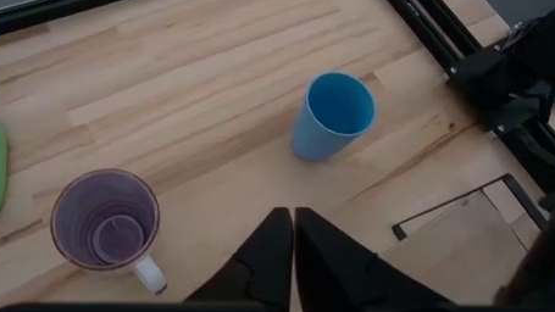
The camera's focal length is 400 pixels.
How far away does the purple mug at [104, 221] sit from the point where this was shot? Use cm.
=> 38.2 cm
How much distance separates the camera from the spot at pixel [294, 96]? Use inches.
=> 21.3 in
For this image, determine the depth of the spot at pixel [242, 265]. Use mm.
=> 71 mm
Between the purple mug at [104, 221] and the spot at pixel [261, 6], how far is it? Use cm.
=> 38.5 cm
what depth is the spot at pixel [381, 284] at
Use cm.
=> 6.5 cm
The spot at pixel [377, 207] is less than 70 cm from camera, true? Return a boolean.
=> true
